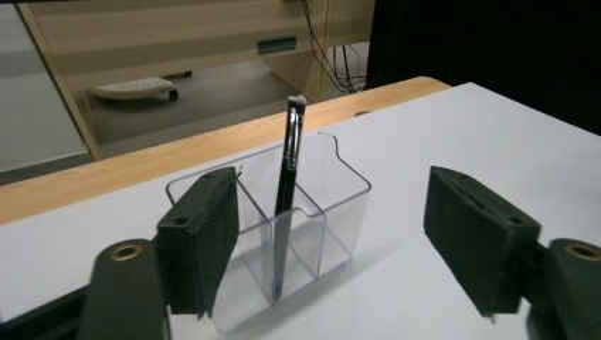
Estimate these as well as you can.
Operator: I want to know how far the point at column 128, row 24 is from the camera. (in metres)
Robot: 1.104m, roughly.
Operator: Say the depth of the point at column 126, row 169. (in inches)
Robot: Maybe 15.0in.
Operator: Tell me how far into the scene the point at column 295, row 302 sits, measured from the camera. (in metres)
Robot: Somewhere near 0.238m.
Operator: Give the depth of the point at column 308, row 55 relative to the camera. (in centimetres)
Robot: Somewhere near 170.3cm.
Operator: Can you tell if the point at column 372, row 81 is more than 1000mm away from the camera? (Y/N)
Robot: Y
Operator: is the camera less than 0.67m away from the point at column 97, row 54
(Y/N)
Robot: N
